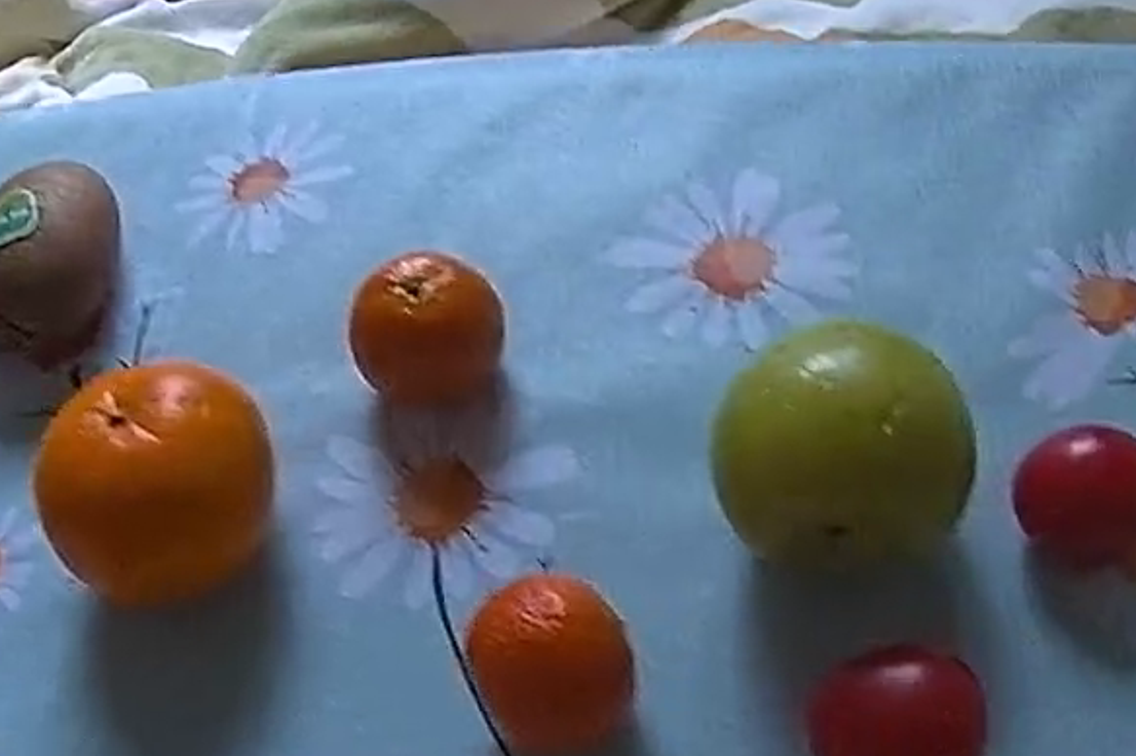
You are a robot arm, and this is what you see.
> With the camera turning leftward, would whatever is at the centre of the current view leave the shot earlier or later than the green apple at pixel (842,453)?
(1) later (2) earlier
(1) later
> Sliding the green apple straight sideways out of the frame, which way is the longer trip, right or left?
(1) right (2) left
(2) left
